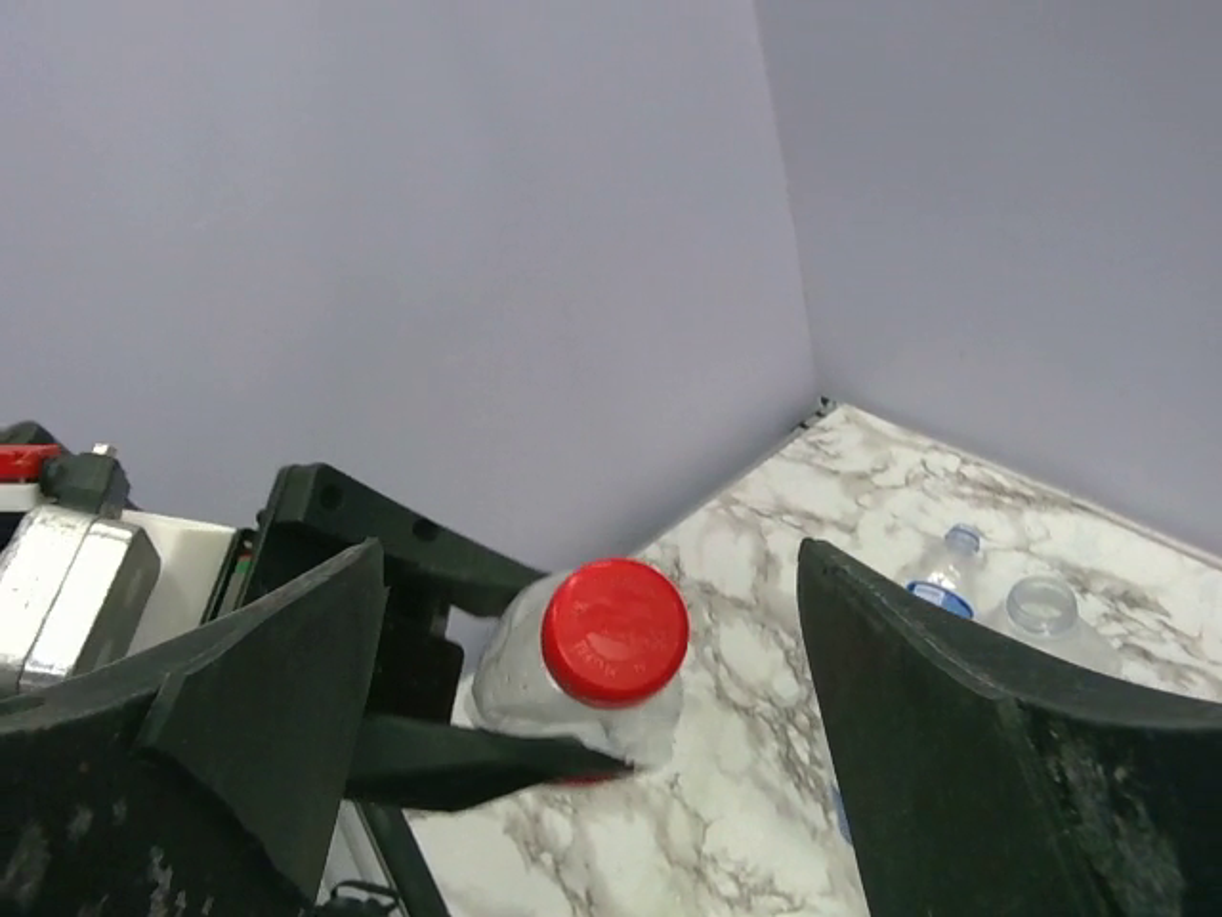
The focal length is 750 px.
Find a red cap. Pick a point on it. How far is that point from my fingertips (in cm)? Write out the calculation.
Where the fingertips would meet: at (587, 562), depth ~ 14.9 cm
Red cap: at (617, 616), depth ~ 15.9 cm
Ahead = object depth - fingertip depth = 15.9 - 14.9 = 1.0 cm
Right of the fingertips ~ 0.6 cm
Down from the fingertips ~ 1.3 cm
Distance = sqrt(ahead**2 + right**2 + down**2) = sqrt(1.0**2 + 0.6**2 + 1.3**2) = 1.7 cm
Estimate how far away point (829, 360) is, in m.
0.973
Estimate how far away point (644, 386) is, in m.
0.846
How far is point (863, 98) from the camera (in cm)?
71.6
